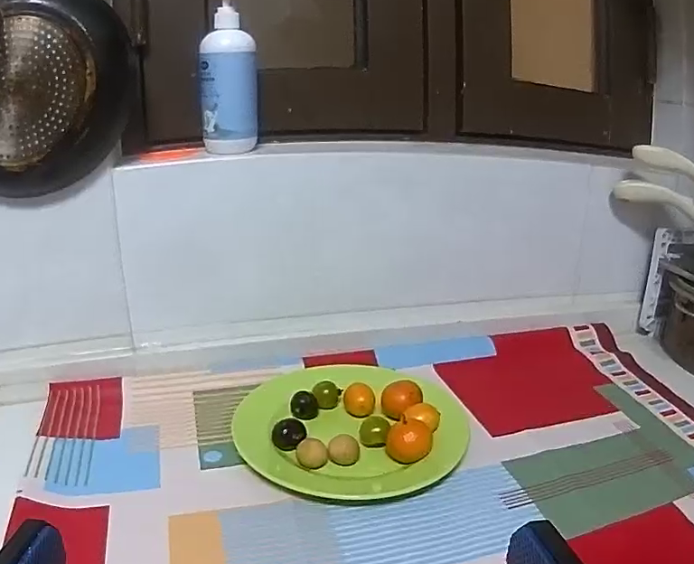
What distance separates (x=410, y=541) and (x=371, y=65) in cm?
51.7

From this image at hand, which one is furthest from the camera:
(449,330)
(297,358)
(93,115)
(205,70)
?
(449,330)

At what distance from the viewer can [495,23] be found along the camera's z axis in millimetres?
649

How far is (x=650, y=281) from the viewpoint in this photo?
729 mm

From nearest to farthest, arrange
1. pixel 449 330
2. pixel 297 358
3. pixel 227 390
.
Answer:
pixel 227 390 < pixel 297 358 < pixel 449 330

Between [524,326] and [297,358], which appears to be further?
[524,326]

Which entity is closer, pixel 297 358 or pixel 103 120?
pixel 103 120

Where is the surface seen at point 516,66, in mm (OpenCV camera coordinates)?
(231, -295, 687)

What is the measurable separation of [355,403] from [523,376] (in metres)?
0.223

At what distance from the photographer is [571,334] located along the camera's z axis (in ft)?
2.320

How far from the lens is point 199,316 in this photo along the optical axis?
59.7 cm

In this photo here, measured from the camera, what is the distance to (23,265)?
0.519 meters

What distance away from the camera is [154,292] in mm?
574

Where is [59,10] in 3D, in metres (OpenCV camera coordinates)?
(-0.251, -0.262, 0.418)

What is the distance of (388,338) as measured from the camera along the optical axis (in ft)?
2.145

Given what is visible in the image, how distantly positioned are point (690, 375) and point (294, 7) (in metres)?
0.683

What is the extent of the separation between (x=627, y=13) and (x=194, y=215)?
2.274ft

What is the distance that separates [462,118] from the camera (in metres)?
0.682

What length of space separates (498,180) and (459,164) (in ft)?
0.186

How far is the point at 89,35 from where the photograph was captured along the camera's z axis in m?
0.434

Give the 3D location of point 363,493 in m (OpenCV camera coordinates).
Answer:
(0.015, 0.161, 0.406)

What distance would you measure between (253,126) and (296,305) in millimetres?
207

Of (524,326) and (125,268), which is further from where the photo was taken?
(524,326)
